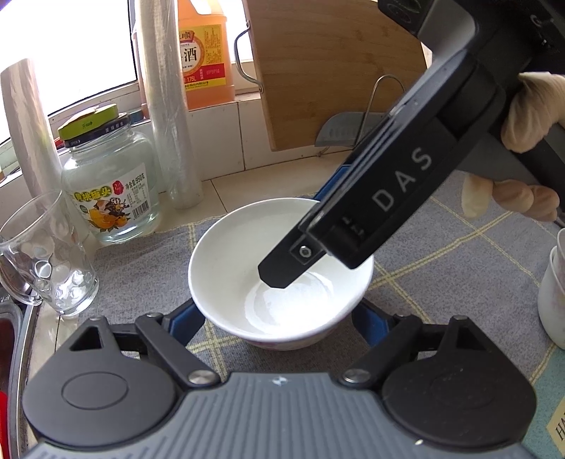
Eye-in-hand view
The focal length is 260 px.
| the point at <329, 60> or the point at <411, 200> farther away | The point at <329, 60> |
| the point at <168, 357> or the point at <276, 13> farther away | The point at <276, 13> |
| the point at <436, 335> or the point at <198, 111> farther away | The point at <198, 111> |
| the point at <85, 185> to the point at <411, 200> dist | 27 centimetres |
